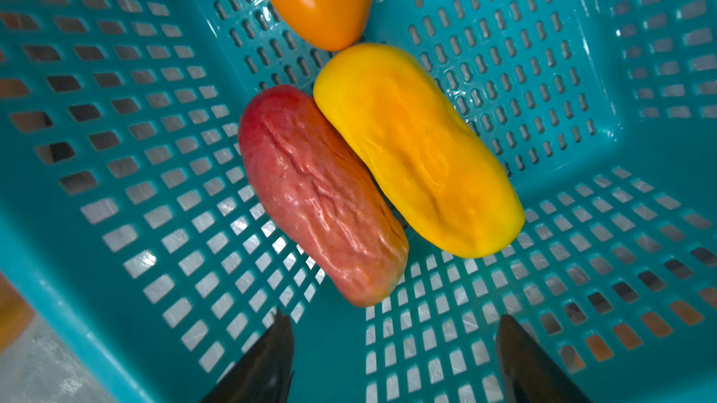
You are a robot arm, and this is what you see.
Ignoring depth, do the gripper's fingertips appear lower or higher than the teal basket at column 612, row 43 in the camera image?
Lower
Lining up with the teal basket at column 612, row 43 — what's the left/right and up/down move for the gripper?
Right by 0.113 m / up by 0.075 m
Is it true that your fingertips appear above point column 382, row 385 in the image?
Yes
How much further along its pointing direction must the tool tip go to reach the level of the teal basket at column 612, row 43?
About 0.100 m
